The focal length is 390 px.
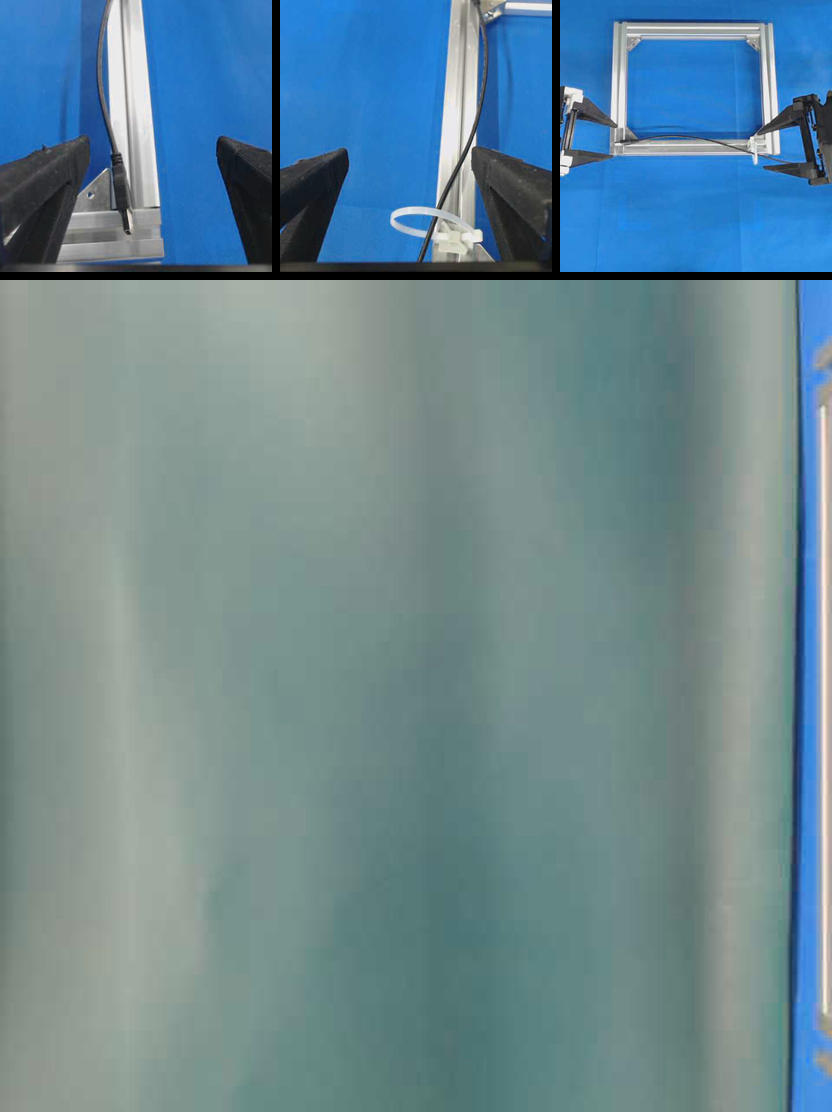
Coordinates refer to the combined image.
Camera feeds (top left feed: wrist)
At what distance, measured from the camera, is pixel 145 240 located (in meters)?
0.218

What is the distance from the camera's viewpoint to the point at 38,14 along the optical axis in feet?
1.148

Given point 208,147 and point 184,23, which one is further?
point 184,23

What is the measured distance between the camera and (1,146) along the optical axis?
0.886ft

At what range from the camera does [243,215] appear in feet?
0.423

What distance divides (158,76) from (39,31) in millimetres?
112

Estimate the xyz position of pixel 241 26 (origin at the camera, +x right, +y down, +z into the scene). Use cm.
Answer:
(9.5, -9.9, 34.9)

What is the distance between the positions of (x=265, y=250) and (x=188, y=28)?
0.262 meters

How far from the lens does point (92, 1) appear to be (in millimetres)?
355

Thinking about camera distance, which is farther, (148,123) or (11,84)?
(11,84)

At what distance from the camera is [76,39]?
329mm

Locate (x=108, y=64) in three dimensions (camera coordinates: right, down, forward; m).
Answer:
(-0.019, -0.050, 0.279)

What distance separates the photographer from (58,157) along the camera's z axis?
0.118m

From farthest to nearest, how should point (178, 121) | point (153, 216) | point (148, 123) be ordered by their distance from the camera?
point (178, 121) > point (148, 123) > point (153, 216)

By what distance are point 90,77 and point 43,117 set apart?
0.050 metres

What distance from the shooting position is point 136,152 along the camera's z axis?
0.807ft

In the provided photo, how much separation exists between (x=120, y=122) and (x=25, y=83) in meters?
0.091
